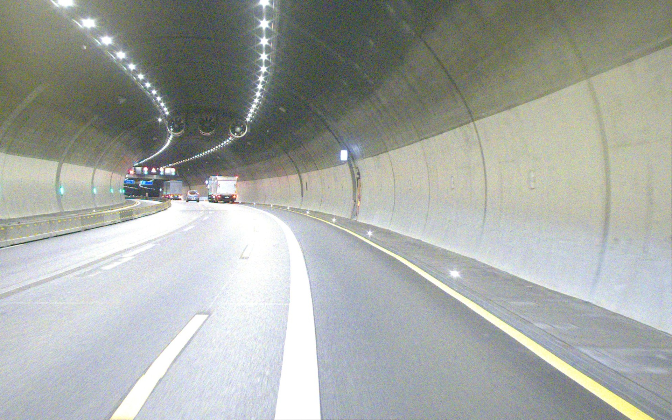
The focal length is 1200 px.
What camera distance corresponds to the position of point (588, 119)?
56.0 feet

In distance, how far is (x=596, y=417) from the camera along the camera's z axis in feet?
26.8

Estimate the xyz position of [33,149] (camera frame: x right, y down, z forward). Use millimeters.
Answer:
(-14603, -2730, 58275)

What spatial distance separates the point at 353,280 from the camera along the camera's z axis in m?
19.9

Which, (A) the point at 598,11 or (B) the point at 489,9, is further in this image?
(B) the point at 489,9

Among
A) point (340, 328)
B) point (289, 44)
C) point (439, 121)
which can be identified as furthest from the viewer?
point (289, 44)

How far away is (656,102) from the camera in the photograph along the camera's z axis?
13.7 meters

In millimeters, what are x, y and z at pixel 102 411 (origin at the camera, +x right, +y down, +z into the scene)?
(-1584, 1400, 8228)

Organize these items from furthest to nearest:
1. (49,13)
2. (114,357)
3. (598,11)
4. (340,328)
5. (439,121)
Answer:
1. (49,13)
2. (439,121)
3. (598,11)
4. (340,328)
5. (114,357)

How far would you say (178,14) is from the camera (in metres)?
45.5

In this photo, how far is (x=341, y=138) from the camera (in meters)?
66.4

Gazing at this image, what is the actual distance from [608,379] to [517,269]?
12.6 metres

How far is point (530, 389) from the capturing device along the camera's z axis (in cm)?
933

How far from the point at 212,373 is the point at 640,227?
22.5 ft

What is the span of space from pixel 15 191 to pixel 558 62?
4182 cm

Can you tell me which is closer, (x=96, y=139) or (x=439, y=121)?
(x=439, y=121)

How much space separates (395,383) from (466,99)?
17741 mm

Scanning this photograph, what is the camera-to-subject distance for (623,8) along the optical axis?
13640mm

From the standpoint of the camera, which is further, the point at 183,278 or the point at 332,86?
the point at 332,86

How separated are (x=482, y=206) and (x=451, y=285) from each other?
9035mm

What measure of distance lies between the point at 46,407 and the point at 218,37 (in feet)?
151

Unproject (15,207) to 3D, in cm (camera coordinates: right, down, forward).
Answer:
(-1452, 7, 5464)

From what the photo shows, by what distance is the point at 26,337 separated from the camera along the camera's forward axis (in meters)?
12.3
